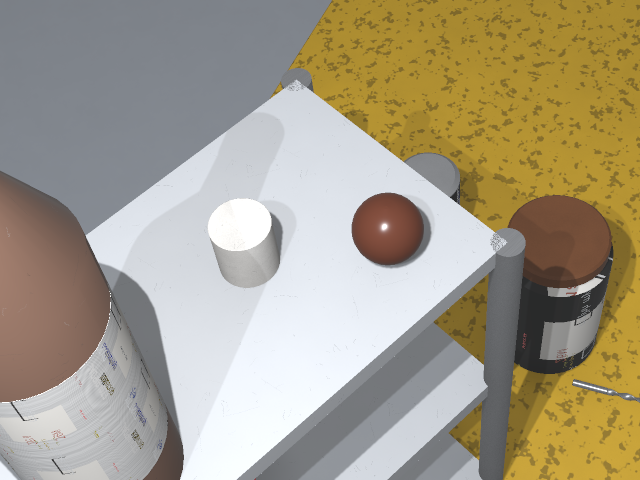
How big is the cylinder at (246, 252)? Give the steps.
Real size ~ 5.0 cm
Opposite edges: (233, 199), (255, 286)
Size in the image = sqrt((255 - 233)**2 + (286 - 199)**2) = 90 px
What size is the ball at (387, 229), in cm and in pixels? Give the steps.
Real size ~ 3.9 cm
Opposite edges: (351, 229), (423, 229)
Size in the image = 423 - 351 = 72 px
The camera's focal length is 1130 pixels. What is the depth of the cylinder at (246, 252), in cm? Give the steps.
Distance = focal length * real size / size in the image = 1130 * 5.0 / 90 = 62.8 cm
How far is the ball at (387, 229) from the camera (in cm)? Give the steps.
Distance = focal length * real size / size in the image = 1130 * 3.9 / 72 = 61.2 cm
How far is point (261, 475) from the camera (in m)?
0.739
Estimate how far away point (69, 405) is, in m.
0.446
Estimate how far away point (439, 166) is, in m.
0.923
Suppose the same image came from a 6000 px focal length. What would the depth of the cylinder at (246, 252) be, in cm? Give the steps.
Distance = focal length * real size / size in the image = 6000 * 5.0 / 90 = 333.3 cm
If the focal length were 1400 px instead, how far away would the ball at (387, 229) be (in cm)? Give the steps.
Distance = focal length * real size / size in the image = 1400 * 3.9 / 72 = 75.8 cm
